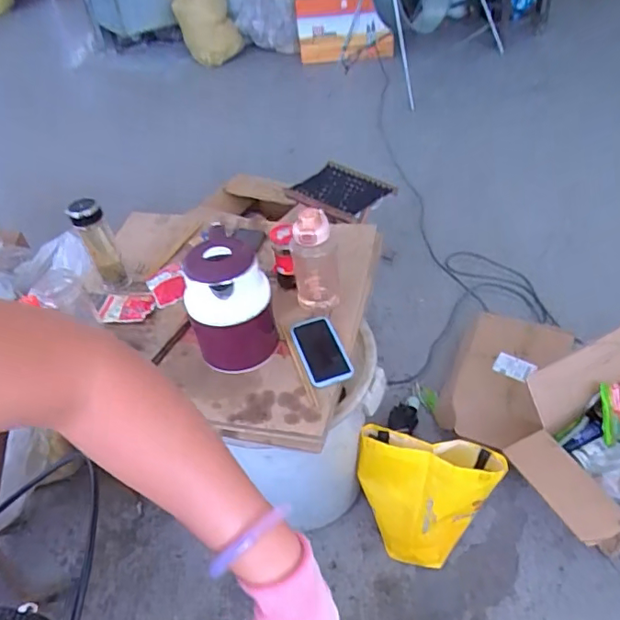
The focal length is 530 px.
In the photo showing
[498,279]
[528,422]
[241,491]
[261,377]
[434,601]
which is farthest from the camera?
[498,279]

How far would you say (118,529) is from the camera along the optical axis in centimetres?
135.3

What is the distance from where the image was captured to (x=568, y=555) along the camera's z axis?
3.862 feet

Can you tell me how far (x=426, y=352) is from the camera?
1689mm

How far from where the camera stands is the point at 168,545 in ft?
4.260

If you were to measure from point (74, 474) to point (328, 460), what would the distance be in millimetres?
789

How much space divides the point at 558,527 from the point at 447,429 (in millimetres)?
349

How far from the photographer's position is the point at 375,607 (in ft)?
3.748

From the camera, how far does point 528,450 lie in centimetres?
117.0

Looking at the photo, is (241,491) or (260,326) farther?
(260,326)

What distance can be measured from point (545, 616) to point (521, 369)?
0.609 meters

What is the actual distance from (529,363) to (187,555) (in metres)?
1.024

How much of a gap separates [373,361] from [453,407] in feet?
1.685

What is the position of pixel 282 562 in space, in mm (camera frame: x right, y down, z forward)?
(-19, 171, 354)

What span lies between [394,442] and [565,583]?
489mm

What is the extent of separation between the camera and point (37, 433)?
4.383 ft

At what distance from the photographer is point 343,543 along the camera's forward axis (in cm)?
123.6

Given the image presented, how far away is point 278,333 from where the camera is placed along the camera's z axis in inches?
42.27

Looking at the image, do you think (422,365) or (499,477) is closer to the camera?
(499,477)

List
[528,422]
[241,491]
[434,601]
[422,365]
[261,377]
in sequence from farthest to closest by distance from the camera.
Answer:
1. [422,365]
2. [528,422]
3. [434,601]
4. [261,377]
5. [241,491]

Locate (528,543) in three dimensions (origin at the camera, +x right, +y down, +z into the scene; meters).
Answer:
(0.504, 0.538, 1.207)

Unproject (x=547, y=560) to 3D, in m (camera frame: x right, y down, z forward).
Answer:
(0.535, 0.565, 1.176)

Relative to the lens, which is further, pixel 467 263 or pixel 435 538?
pixel 467 263
